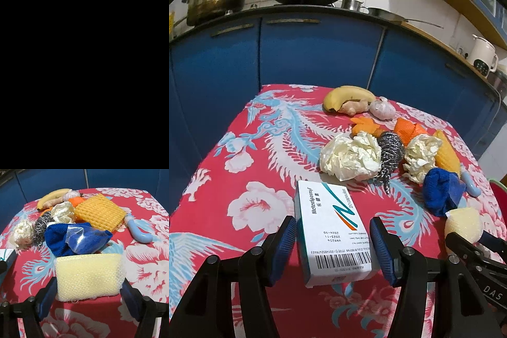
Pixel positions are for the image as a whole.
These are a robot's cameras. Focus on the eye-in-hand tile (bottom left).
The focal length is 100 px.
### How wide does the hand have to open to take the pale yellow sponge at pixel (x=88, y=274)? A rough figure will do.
5 centimeters

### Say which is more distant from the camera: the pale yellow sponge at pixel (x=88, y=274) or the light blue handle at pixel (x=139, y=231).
the light blue handle

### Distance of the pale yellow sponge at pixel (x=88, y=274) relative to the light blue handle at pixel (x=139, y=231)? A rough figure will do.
11 centimeters

